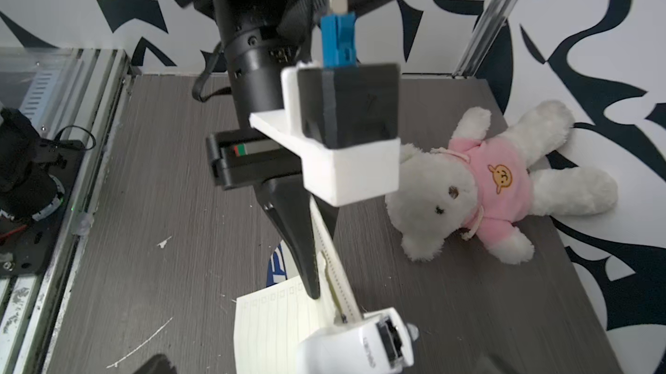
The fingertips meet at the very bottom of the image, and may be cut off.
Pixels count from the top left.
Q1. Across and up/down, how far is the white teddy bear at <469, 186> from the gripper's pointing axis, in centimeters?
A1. To line the gripper up with the white teddy bear at <469, 186> in its own frame, it should move 17.1 centimeters right and 9.1 centimeters down.

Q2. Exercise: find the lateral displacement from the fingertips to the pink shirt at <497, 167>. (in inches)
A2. Looks like 8.9 inches right.

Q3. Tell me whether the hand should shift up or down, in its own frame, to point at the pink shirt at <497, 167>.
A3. To aim directly at the pink shirt at <497, 167>, the end effector must shift, in its own frame, down.

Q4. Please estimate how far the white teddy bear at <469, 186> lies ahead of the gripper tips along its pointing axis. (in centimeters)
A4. 30.7 centimeters ahead.

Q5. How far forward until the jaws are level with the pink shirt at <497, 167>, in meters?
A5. About 0.352 meters.

